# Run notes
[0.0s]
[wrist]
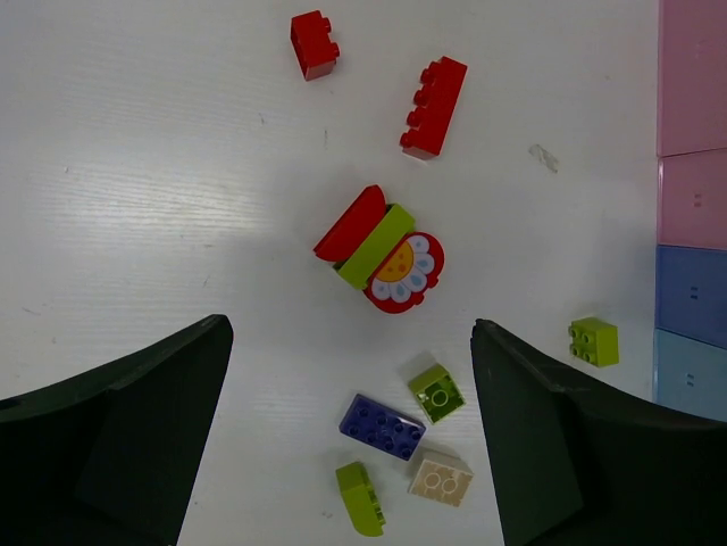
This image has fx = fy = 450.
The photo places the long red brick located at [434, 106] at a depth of 11.8in.
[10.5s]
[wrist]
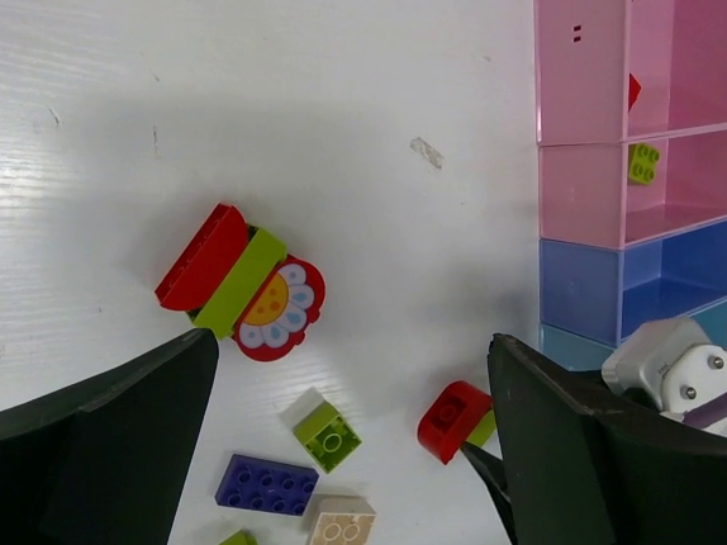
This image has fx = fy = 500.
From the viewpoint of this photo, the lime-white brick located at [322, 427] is 12.7in away.
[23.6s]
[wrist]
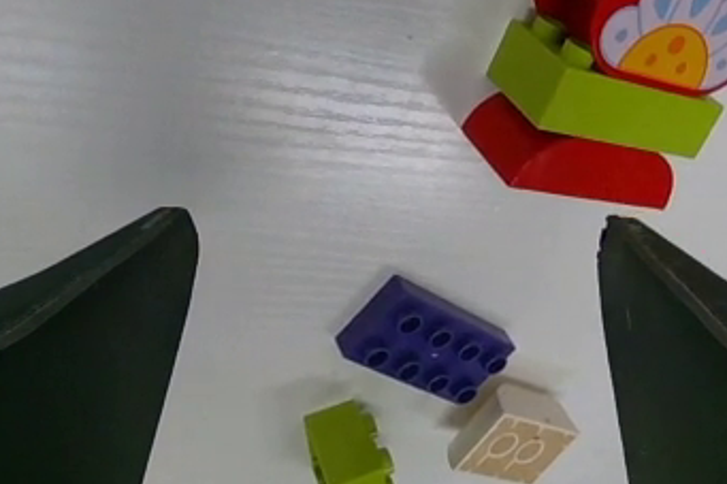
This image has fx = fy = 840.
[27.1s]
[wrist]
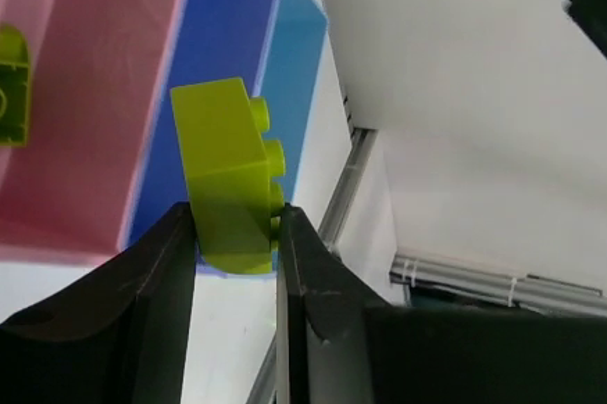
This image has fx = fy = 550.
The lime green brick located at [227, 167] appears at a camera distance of 5.0in.
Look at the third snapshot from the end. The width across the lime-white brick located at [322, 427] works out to 1.5in.
